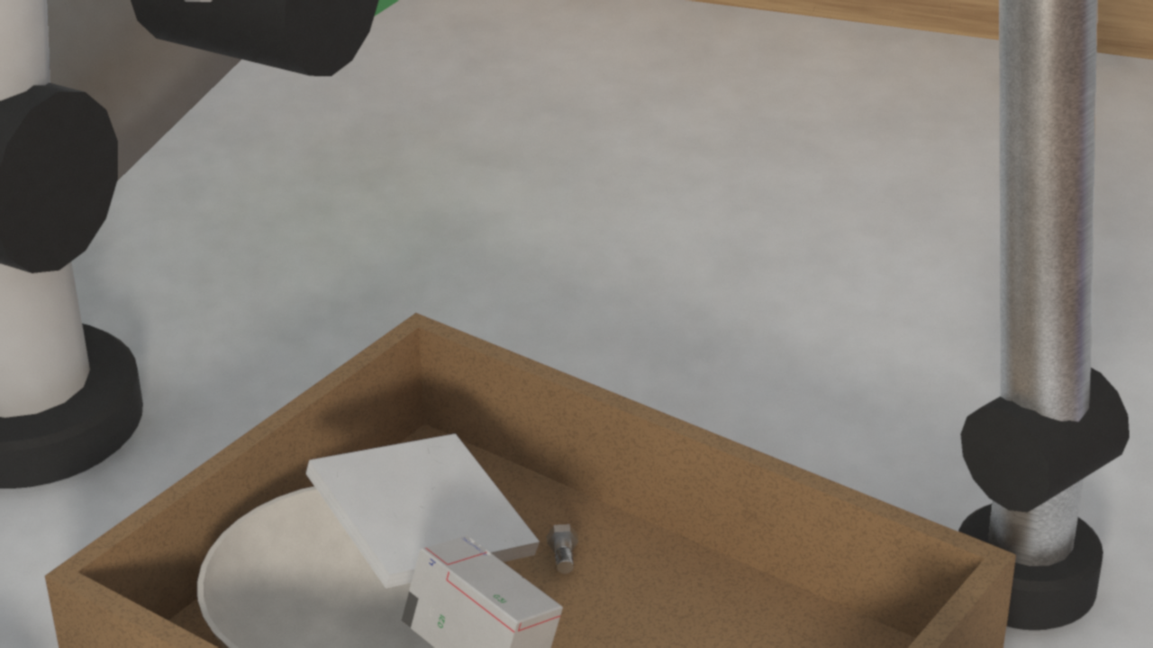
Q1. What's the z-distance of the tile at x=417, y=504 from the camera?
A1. 44.2 in

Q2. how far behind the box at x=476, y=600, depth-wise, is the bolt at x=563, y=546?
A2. 6.6 in

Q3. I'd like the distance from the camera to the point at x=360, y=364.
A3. 48.8 in

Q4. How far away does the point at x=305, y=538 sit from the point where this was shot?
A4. 46.2 in

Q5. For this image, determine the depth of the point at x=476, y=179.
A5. 61.9 in

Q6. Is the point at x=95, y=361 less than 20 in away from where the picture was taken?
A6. no

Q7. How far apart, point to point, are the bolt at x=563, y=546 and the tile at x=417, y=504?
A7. 4.2 in

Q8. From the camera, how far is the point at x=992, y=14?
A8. 68.8 in

